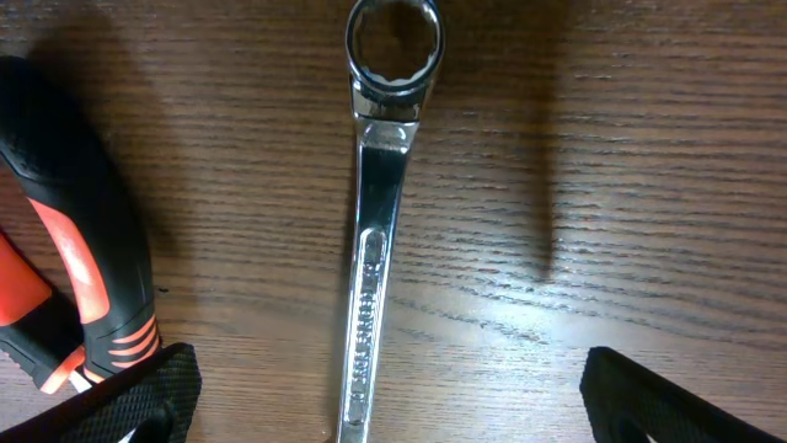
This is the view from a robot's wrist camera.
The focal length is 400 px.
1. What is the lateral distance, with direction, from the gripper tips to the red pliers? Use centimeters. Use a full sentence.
With respect to the gripper tips, the lateral displacement of the red pliers is 7.1 cm left.
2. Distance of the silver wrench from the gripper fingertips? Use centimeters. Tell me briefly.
The silver wrench sits 6.0 cm from the gripper's fingertips.
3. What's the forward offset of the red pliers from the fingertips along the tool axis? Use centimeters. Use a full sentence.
Ignoring sideways offset, the red pliers are ahead of the fingertips along the approach axis by 1.0 cm.
